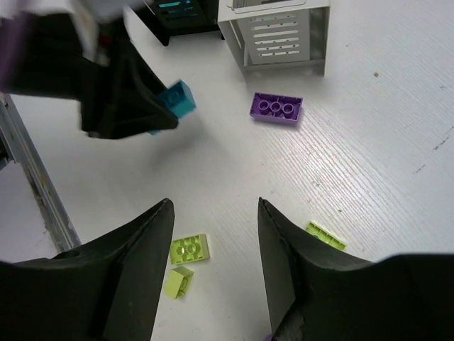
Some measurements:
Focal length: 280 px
Question: how far the purple lego at column 270, row 108 from gripper fingers
Answer: Approx. 24.4 cm

Question: Relative to where the hand is now, is the white container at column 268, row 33 left or right?
Answer: Right

Question: How far does the hand have to reach forward to get level with the white container?
Answer: Approx. 23.4 cm

